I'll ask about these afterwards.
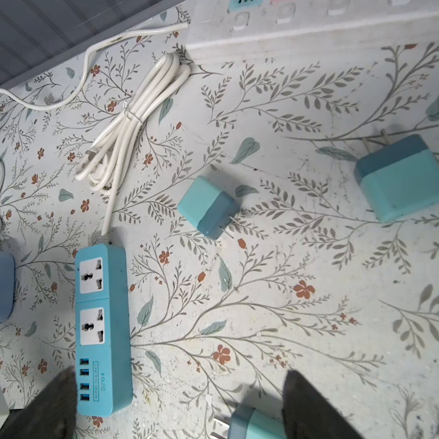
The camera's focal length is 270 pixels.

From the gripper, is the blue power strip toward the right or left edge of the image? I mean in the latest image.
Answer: left
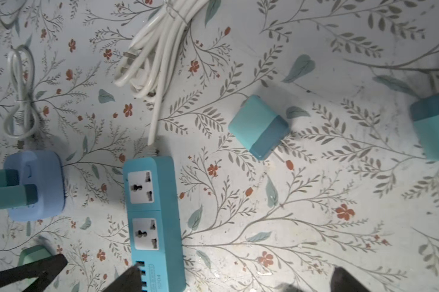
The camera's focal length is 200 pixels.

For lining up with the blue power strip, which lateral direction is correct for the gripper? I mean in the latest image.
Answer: left
